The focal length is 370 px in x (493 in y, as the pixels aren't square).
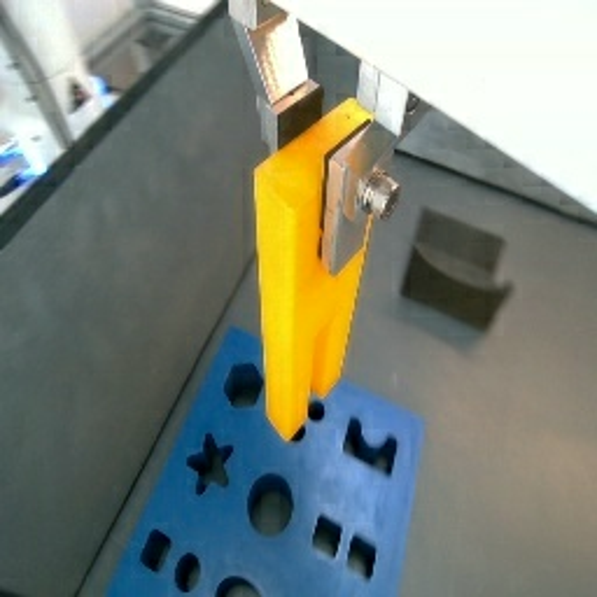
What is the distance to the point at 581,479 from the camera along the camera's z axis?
398 millimetres

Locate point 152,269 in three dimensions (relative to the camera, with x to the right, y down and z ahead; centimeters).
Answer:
(-16.3, -2.8, 42.8)

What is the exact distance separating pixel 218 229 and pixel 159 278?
0.10 m

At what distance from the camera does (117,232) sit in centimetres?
40.4

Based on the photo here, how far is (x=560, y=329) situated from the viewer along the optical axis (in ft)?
1.58

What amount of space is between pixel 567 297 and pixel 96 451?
61.3 centimetres

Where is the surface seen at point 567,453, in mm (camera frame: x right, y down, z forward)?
(313, 130, 410)

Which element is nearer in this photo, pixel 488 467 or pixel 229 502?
pixel 229 502

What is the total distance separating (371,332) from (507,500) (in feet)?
0.67

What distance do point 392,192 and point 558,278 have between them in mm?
544

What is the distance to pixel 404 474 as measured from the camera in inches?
13.86

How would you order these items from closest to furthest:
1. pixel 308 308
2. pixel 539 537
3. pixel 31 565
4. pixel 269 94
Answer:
pixel 269 94
pixel 308 308
pixel 31 565
pixel 539 537

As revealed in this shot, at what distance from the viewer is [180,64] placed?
1.576 feet

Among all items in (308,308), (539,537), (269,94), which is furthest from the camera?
(539,537)

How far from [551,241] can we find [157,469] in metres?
0.60

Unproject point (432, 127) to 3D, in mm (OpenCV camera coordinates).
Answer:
(241, -223, 621)

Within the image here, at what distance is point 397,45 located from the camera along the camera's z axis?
3.01 inches

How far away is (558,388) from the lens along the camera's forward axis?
1.462 feet

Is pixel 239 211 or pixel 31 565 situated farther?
pixel 239 211

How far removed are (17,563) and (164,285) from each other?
0.779 feet

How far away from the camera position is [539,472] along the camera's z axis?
401mm

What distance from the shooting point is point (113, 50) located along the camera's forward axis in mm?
896
